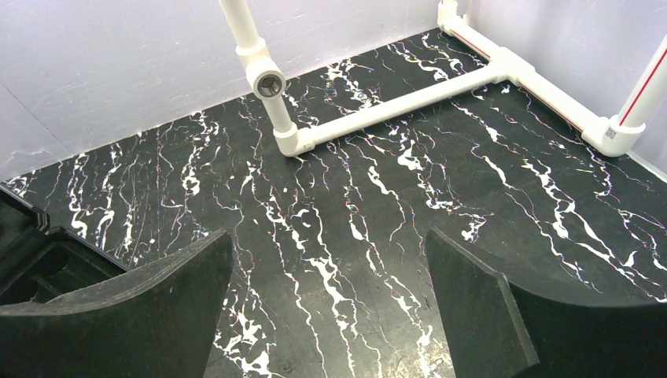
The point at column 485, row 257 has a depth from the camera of 10.6 cm.
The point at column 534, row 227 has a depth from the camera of 38.0 cm.
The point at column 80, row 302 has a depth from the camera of 7.1 cm.
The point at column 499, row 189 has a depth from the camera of 41.8 cm.
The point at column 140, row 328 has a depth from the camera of 7.8 cm.
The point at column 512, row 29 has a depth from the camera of 57.8 cm.
